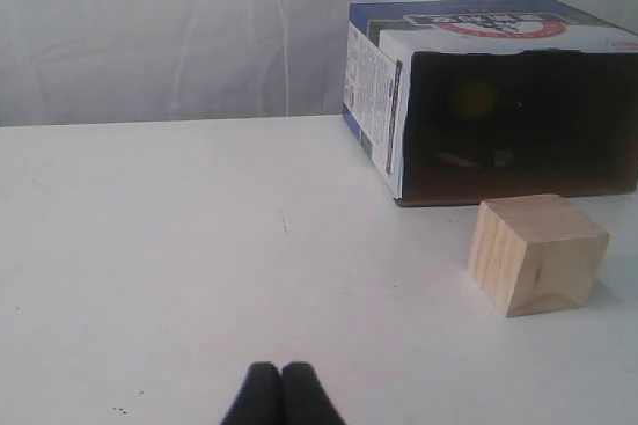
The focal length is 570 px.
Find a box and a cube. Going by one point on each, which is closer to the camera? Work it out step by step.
Box: pixel (505, 185), depth ≈ 52.3 cm
Cube: pixel (536, 251), depth ≈ 35.7 cm
Compare the depths: 35.7 < 52.3
Closer: cube
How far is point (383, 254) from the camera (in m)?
0.443
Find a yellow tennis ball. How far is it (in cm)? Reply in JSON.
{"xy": [475, 100], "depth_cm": 45.5}
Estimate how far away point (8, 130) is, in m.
0.650
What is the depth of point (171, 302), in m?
0.388
